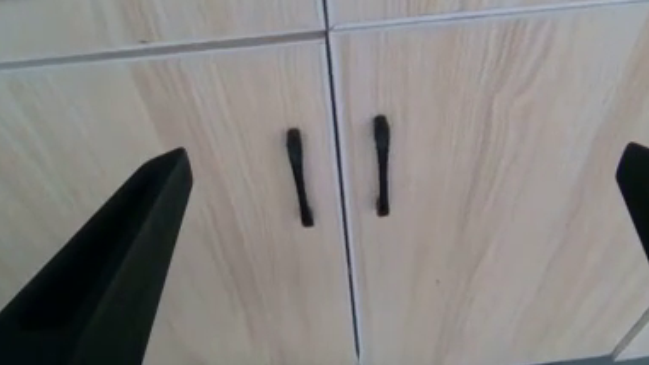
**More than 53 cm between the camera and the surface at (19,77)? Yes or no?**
no

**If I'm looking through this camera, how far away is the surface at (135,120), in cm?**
40.7 cm

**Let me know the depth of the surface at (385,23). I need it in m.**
0.358 m

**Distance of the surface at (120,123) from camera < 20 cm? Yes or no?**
no

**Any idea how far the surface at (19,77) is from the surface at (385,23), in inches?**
9.3 in

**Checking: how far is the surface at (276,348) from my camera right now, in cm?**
77.4 cm

